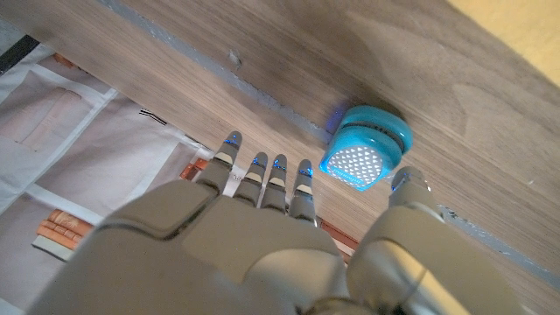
From where the picture was taken, the spot at pixel <52, 177> is about 14.7 inches away.
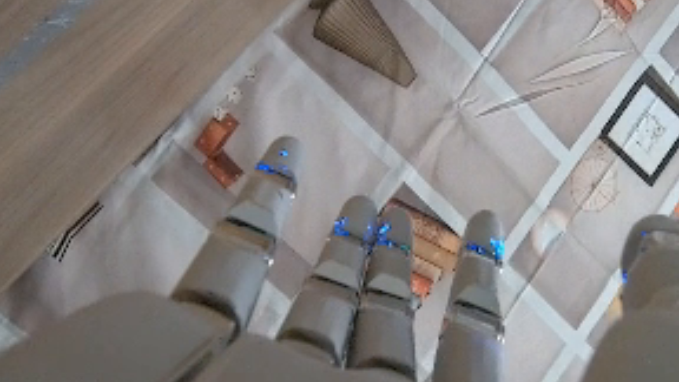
From where the picture was taken, the printed bookshelf backdrop at <642, 20> is about 25.5 inches away.
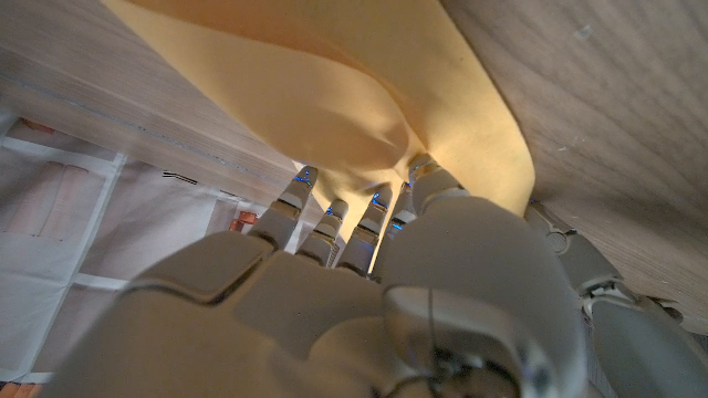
From where the picture was taken, the bulging felt at <333, 111> is about 4.4 inches away.
